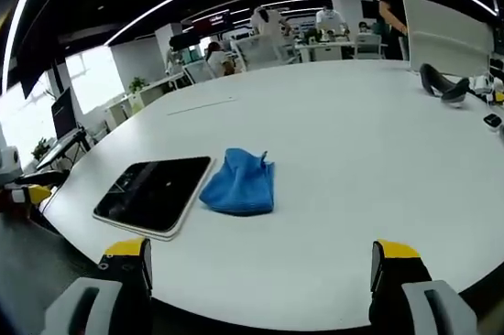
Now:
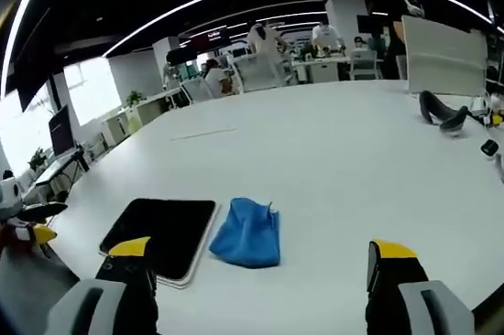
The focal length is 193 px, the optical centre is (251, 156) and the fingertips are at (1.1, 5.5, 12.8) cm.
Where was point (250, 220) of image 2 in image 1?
[243, 169]
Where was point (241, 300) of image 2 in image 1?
[229, 250]
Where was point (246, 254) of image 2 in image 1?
[236, 202]
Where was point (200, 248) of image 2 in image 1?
[190, 200]
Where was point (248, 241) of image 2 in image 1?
[240, 188]
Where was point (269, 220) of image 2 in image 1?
[263, 169]
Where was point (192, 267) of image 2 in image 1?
[181, 218]
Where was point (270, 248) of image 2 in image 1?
[263, 195]
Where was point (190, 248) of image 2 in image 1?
[180, 202]
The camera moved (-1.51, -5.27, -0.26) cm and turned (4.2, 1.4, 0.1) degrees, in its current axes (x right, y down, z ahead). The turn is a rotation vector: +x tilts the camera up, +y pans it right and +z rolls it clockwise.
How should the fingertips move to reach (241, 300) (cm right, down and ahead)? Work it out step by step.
Match in image 1: (229, 250)
Lens distortion: too large to triangulate
Depth ≈ 17.1 cm
Right of the camera ≈ -1.1 cm
Down from the camera ≈ 16.0 cm
From the fingertips = (right, down, depth) - fingertips = (-1.1, 16.0, 17.1) - (1.1, 5.5, 12.8) = (-2.2, 10.5, 4.3) cm
Between the fingers? no
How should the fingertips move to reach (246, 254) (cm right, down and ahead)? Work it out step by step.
Match in image 1: (236, 202)
Lens distortion: too large to triangulate
Depth ≈ 21.2 cm
Right of the camera ≈ -0.6 cm
Down from the camera ≈ 11.9 cm
From the fingertips = (right, down, depth) - fingertips = (-0.6, 11.9, 21.2) - (1.1, 5.5, 12.8) = (-1.7, 6.4, 8.4) cm
Between the fingers? no
